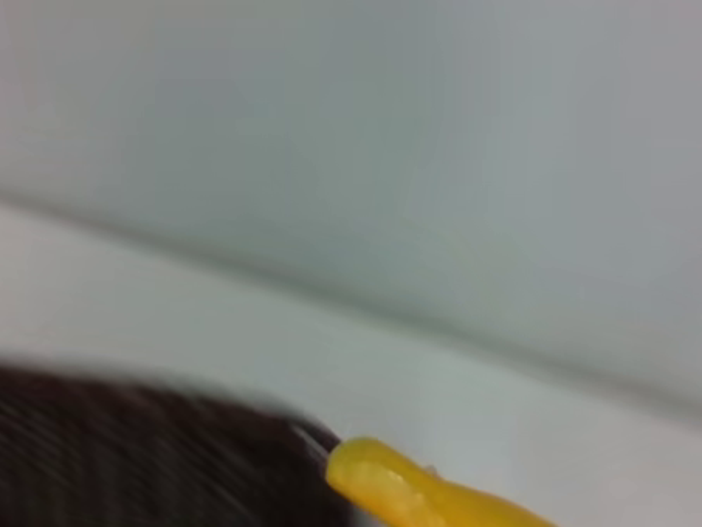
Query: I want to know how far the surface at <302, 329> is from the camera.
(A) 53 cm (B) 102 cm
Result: A
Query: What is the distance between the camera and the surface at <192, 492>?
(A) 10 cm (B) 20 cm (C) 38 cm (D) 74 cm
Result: C
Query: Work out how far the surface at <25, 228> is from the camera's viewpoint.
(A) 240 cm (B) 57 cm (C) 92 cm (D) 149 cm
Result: B
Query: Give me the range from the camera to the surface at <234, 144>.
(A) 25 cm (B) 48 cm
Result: B
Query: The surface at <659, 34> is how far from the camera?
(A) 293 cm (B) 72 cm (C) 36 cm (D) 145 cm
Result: C
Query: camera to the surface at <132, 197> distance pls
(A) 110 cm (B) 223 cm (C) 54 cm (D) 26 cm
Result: C
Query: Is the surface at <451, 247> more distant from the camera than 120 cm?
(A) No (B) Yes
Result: A
